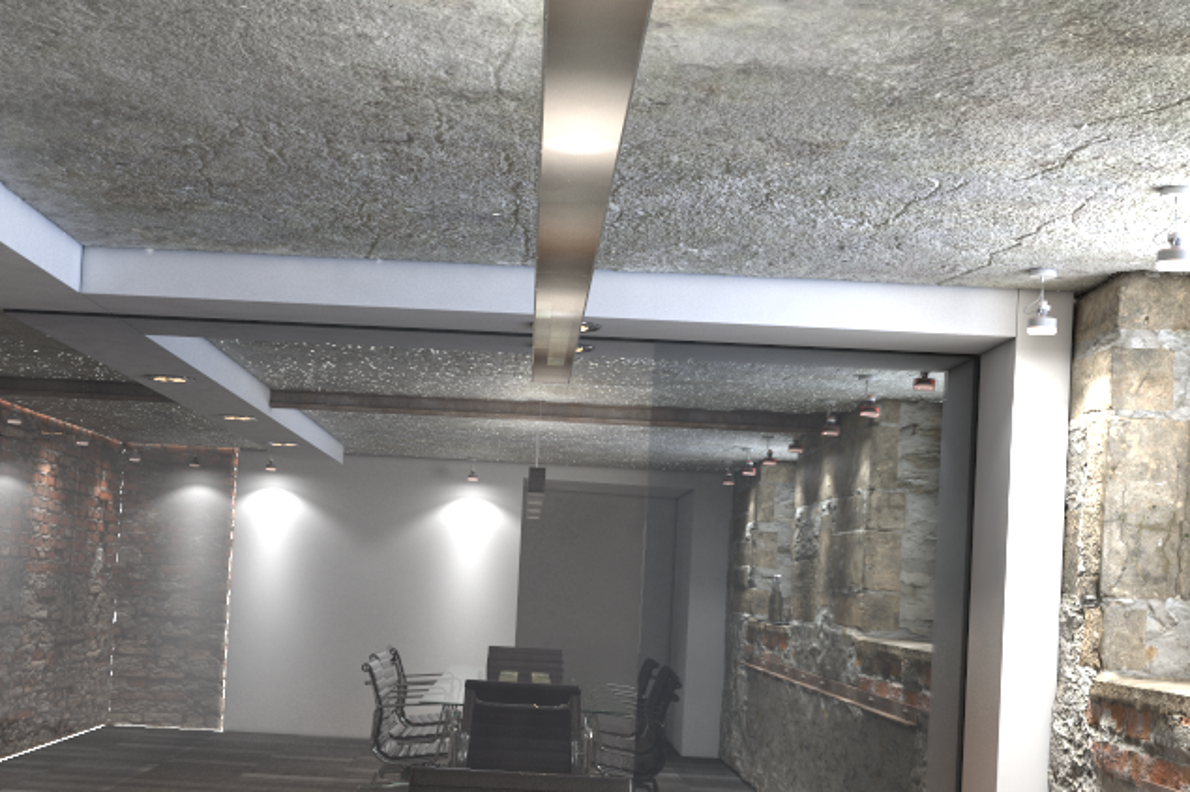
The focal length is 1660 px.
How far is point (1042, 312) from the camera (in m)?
4.43
